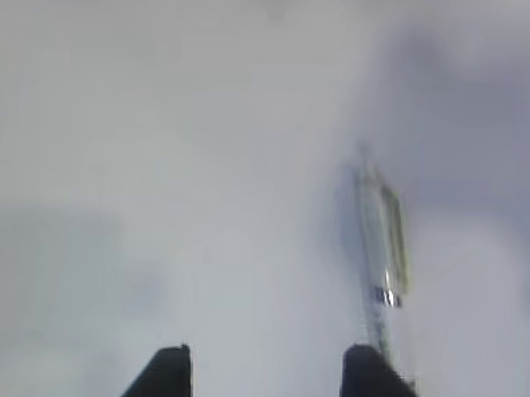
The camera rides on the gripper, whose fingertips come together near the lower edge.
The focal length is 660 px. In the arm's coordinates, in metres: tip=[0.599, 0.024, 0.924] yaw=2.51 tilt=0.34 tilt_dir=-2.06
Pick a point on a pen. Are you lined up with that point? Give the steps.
Pen: pixel (379, 201)
Where the gripper would land: (278, 287)
Gap right in the image: about 0.040 m
Gap up in the image: about 0.035 m
Image right, in the arm's axes = (cos(yaw), sin(yaw)) = (cos(2.51), sin(2.51)) = (-0.807, 0.590)
Image up, in the arm's axes = (-sin(yaw), cos(yaw)) = (-0.590, -0.807)
Move = gap right * image right + gap up * image up = 0.040 * (-0.807, 0.590) + 0.035 * (-0.590, -0.807) = (-0.053, -0.005) m
Goal = tip + move = (0.599, 0.024) + (-0.053, -0.005) = (0.546, 0.019) m
Distance to move = sqrt((-0.053)^2 + (-0.005)^2) = 0.053 m
Lined up (within 0.02 m)? 0.053 >= 0.02, so no
